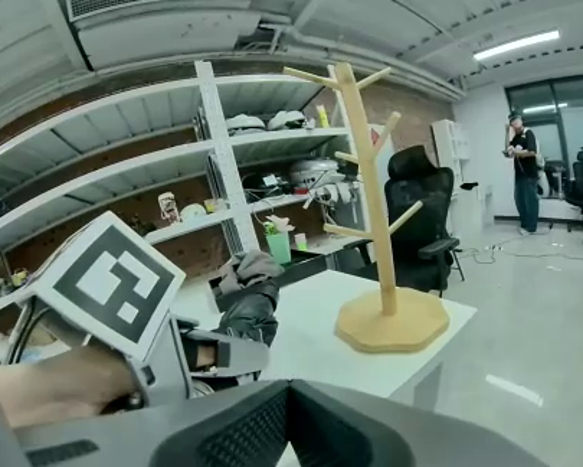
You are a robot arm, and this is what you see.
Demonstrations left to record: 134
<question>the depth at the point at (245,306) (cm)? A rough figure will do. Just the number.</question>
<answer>26</answer>
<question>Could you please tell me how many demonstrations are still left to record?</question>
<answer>134 demonstrations</answer>
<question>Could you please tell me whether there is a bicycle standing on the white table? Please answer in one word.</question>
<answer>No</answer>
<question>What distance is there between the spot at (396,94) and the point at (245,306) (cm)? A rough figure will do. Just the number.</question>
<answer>385</answer>
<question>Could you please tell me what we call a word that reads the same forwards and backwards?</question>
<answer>A palindrome</answer>
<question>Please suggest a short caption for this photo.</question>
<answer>Wooden branch stand on a white table</answer>
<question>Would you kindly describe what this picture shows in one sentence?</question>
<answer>A wooden stand with peg-like branches sits on a white table in a room with metal shelves, a black office chair and a person standing in the background, while a gripper and an arm beside a black-and-white square marker appear in the foreground.</answer>
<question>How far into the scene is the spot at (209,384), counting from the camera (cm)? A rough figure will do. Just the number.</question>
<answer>14</answer>
